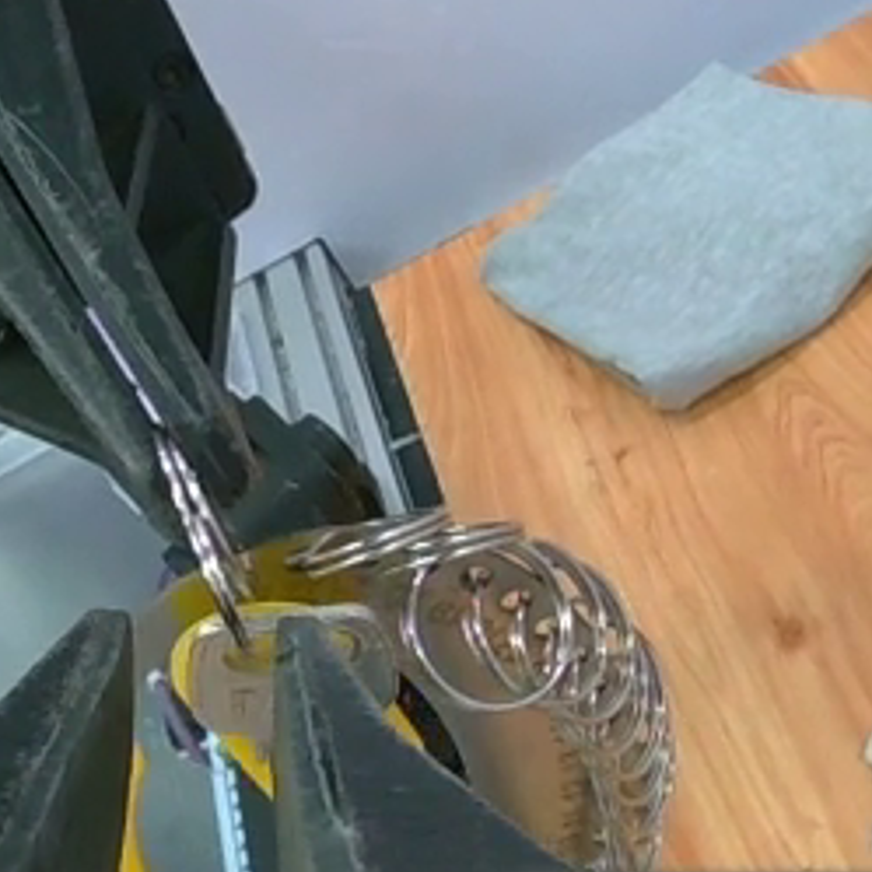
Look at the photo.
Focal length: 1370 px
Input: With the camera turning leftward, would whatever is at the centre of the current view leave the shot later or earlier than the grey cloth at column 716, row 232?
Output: later
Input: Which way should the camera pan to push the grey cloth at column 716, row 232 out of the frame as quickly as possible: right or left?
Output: left
